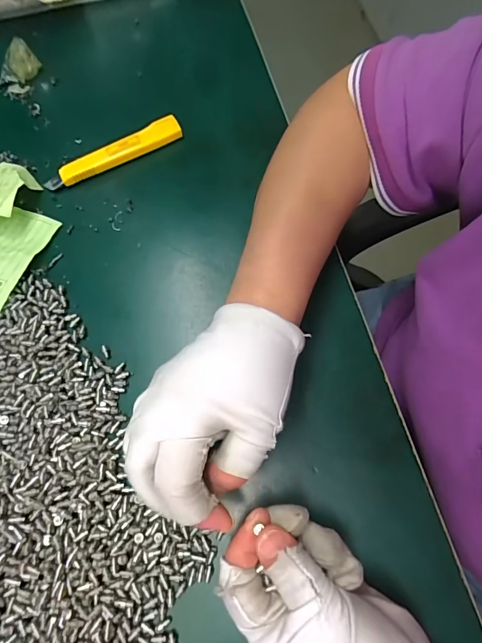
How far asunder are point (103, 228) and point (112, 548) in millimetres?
247

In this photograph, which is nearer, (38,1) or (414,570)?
(414,570)

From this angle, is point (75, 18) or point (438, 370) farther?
point (75, 18)

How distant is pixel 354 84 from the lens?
0.910 ft

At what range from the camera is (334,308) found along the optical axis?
298 millimetres

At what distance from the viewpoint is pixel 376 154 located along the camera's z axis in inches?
11.10

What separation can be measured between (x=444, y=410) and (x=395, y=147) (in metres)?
0.18

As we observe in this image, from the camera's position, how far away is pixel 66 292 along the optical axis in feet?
1.03

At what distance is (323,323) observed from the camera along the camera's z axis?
0.30m

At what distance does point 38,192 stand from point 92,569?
0.996 feet

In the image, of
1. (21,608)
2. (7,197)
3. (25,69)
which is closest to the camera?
(21,608)

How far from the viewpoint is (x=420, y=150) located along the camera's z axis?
0.25 m

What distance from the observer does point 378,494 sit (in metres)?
0.26

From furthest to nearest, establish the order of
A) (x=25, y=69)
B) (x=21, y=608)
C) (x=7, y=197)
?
(x=25, y=69), (x=7, y=197), (x=21, y=608)

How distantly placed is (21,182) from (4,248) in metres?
0.06

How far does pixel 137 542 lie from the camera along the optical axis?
0.25 metres

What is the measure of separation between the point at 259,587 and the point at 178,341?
0.565ft

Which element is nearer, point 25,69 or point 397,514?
point 397,514

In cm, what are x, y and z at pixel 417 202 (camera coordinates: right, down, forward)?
(13.1, -8.8, 29.0)

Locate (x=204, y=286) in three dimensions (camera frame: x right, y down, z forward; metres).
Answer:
(-0.029, -0.028, 0.312)

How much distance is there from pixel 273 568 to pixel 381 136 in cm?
27.8

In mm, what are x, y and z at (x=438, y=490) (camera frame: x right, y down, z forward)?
(138, 118, 263)

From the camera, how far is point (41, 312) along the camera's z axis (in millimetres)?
306
